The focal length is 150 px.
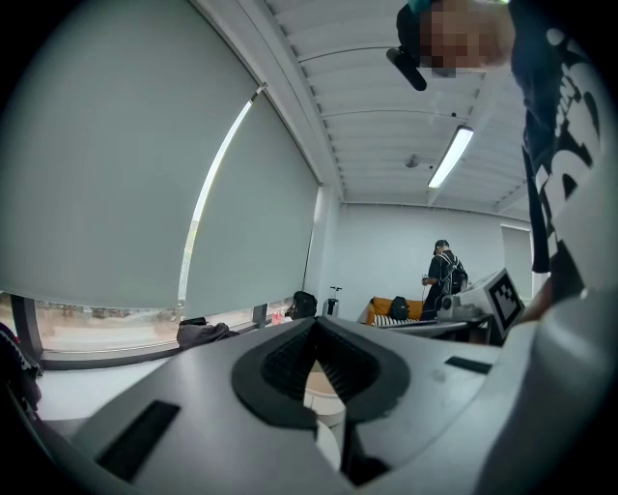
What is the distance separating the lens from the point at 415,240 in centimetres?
269.3

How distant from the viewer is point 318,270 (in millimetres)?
2229

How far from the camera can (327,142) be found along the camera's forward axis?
176.1 cm

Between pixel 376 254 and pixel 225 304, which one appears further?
pixel 376 254

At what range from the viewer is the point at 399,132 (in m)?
1.437

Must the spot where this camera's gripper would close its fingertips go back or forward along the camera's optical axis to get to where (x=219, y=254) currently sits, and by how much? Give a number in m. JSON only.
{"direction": "forward", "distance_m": 0.727}

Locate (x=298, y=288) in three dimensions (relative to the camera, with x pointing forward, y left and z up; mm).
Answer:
(2053, 193, -591)

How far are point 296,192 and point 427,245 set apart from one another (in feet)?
9.216

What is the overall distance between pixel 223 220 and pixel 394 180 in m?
2.857

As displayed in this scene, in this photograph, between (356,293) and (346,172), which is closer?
(346,172)

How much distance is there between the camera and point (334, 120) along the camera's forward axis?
150.8cm

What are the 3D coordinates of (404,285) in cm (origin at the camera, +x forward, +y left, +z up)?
(259.1, -183.4, -76.2)

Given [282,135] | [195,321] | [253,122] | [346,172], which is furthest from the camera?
[346,172]

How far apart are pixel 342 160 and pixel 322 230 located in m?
1.257

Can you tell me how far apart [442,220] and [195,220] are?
4050 mm

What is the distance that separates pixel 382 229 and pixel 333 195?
1.301 meters

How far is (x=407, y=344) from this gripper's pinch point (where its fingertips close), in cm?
6.5

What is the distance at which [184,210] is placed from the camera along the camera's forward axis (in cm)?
60.9

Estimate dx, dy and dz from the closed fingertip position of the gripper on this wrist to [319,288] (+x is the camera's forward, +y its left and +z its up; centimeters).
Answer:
(209.7, -9.8, -58.1)

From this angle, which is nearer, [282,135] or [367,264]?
[282,135]

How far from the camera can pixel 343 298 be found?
2.857 metres

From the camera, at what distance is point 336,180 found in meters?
2.426

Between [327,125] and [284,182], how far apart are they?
1.060 metres

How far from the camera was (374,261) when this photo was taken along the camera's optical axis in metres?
2.851

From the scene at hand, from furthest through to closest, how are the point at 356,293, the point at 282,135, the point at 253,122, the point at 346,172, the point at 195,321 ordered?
the point at 356,293 > the point at 346,172 > the point at 282,135 > the point at 253,122 > the point at 195,321

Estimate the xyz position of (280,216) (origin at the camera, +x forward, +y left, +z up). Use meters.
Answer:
(1.468, 0.328, 0.326)

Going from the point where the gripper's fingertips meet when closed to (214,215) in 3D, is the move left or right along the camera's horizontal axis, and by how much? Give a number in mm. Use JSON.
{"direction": "left", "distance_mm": 600}
